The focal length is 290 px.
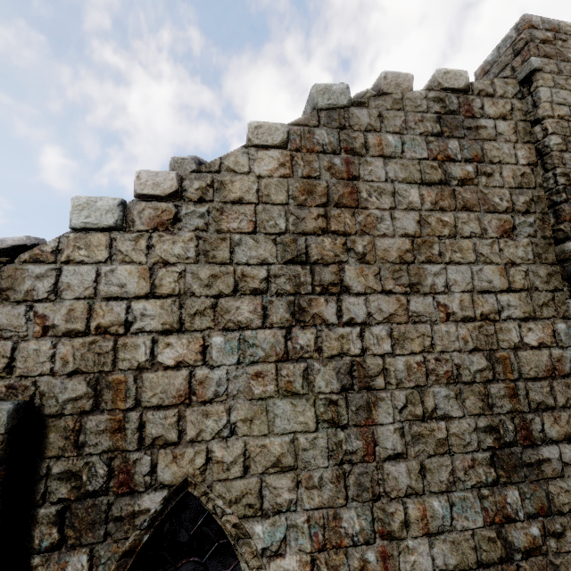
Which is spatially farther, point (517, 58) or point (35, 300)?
point (517, 58)

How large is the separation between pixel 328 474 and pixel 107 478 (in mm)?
2757

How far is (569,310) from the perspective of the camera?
491 centimetres

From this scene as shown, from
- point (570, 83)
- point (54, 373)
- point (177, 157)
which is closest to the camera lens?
point (54, 373)

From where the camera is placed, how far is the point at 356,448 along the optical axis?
3.96 meters

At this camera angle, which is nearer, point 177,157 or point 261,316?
point 261,316

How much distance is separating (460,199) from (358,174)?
1900mm

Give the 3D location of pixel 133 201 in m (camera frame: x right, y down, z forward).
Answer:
(-2.17, -1.20, 4.07)

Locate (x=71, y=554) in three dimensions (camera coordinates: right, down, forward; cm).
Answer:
(-241, 304, 322)

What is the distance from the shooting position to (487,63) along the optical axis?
6.48m

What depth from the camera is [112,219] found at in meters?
3.95

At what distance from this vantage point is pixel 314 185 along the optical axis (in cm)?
462

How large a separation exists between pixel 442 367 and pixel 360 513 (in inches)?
92.5

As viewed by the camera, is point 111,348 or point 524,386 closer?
point 111,348

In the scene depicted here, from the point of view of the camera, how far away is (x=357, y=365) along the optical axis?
4199mm

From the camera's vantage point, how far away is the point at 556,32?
570cm

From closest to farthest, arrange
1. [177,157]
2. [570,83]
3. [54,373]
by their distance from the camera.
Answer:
[54,373] → [177,157] → [570,83]

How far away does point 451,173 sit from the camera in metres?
5.07

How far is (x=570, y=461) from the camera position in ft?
14.3

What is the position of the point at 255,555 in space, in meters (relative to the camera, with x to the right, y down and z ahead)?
(-0.37, 3.35, 3.55)

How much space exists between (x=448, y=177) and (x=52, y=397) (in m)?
6.77

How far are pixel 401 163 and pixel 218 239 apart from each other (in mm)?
3427

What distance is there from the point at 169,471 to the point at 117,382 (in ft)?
4.22
